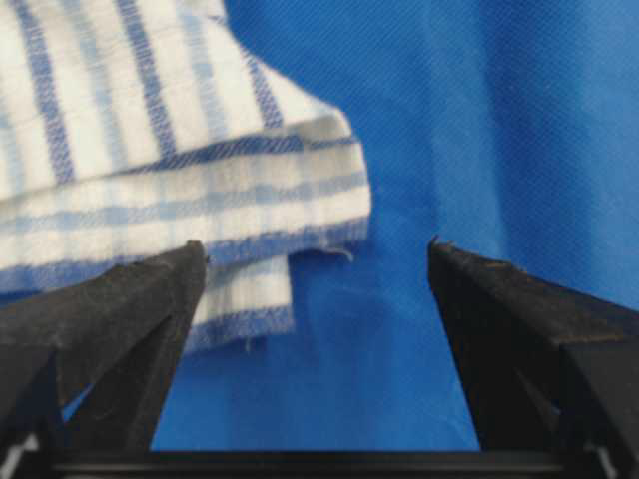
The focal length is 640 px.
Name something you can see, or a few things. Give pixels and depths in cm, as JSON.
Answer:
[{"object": "towel", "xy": [171, 170], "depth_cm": 16.7}]

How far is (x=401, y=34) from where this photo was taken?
0.19 metres

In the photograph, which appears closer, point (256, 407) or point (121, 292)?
point (121, 292)

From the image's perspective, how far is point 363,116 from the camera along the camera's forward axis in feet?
0.62

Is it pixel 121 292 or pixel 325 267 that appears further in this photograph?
pixel 325 267

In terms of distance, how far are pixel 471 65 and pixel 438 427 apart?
0.11 m

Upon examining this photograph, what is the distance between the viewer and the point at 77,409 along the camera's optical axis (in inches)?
5.04

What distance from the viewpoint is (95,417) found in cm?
12.7

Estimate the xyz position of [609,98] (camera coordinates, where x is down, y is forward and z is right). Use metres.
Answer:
(-0.041, 0.188, 0.089)

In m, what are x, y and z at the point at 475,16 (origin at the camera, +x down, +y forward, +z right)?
(-0.066, 0.190, 0.050)

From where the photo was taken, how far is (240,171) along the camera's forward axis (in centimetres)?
16.9

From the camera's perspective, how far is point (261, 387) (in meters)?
0.18

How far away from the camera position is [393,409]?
18.5cm

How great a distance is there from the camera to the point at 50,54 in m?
0.16

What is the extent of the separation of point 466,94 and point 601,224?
0.181 ft

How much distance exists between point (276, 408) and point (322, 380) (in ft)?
0.05

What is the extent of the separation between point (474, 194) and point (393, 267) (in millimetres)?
33
